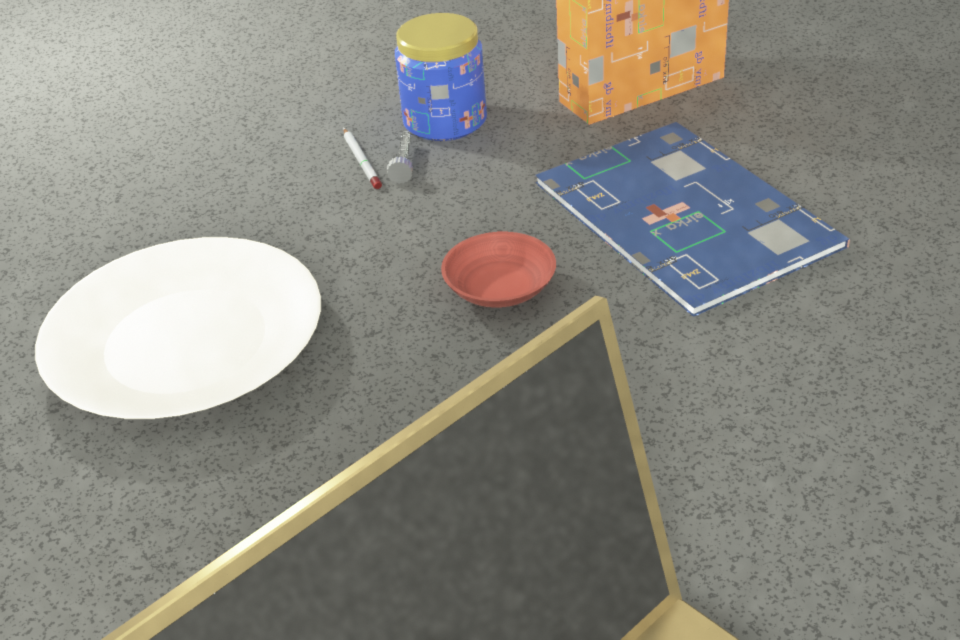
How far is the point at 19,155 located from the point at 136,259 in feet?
0.924

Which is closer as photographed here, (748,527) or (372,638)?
(372,638)

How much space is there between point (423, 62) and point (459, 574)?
64.6cm

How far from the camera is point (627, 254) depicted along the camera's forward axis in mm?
1025

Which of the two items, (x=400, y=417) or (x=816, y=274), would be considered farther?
(x=816, y=274)

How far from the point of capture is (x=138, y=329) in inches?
39.05

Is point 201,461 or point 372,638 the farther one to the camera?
point 201,461

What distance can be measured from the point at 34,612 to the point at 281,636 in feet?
0.999

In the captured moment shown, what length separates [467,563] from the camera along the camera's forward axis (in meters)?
0.619

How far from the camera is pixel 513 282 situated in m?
1.007

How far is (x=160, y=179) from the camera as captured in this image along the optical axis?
117.6 centimetres

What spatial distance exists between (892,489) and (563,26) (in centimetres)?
57.2

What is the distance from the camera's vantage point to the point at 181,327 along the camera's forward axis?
3.248ft

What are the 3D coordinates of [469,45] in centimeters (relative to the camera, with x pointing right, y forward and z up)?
(-1.0, 114.6, 25.8)

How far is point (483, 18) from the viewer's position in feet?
4.593

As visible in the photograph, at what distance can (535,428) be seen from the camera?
0.632 metres

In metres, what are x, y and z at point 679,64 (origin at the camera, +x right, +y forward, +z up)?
(0.199, 1.216, 0.255)
